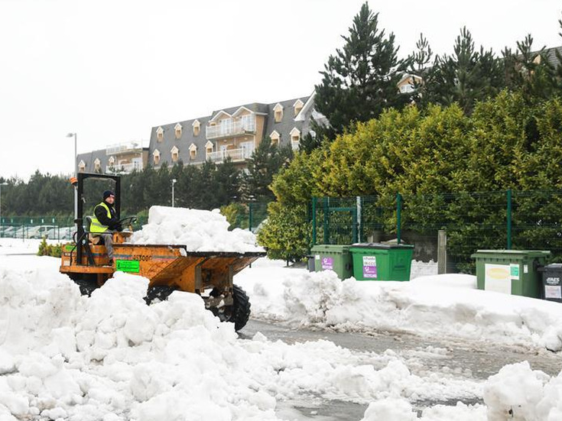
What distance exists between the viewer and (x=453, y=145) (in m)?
18.9

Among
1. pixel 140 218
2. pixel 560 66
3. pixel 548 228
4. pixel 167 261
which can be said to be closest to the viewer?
pixel 167 261

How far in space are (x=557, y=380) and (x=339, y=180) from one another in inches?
659

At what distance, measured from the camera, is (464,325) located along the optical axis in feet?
37.1

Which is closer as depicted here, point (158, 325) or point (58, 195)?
point (158, 325)

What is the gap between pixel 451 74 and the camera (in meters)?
28.7

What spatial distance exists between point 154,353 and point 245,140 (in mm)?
61906

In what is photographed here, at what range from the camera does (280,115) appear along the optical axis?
65950 mm

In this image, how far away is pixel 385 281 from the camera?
14.7 meters

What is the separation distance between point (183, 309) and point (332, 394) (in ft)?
6.95

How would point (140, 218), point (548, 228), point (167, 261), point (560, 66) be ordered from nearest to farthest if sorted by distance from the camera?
1. point (167, 261)
2. point (548, 228)
3. point (560, 66)
4. point (140, 218)

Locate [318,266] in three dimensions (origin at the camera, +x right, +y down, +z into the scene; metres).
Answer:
(0.96, 1.43, 17.08)

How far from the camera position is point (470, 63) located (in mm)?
28567

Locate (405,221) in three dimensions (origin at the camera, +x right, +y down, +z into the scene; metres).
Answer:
(3.56, 0.33, 19.23)

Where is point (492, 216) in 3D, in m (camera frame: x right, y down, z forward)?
(5.33, 0.15, 17.05)

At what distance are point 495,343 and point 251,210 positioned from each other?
15.9 meters

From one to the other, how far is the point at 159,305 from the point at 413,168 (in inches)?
497

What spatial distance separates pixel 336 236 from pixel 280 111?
46.5m

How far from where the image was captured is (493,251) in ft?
46.2

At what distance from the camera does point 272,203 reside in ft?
76.0

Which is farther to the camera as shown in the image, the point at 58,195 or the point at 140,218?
the point at 58,195

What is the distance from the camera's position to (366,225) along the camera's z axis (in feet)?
66.0

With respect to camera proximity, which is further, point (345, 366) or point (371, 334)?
point (371, 334)
